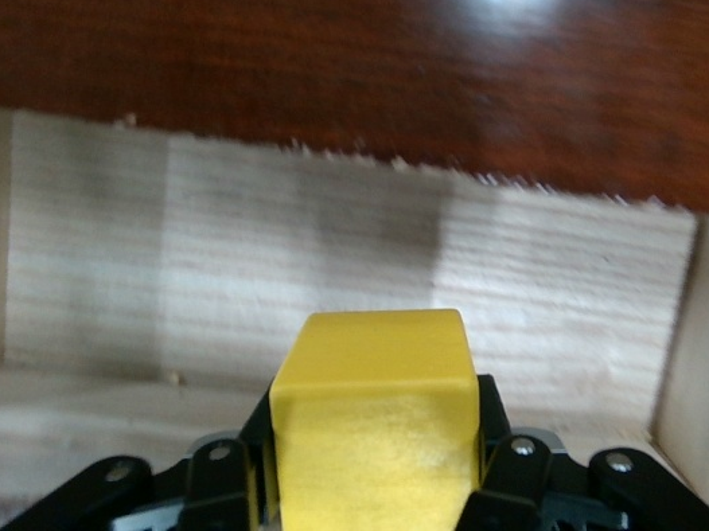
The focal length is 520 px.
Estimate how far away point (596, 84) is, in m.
0.15
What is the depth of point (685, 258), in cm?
23.8
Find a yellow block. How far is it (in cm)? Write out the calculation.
Position in the image: (377, 413)
Opposite edges: (272, 420), (478, 420)
Size in pixels = 478 - 272 = 206 px
Actual size ~ 5.1 cm
Depth = focal length * actual size / size in pixels = 520 * 5.1 / 206 = 12.9 cm
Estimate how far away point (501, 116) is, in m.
0.15
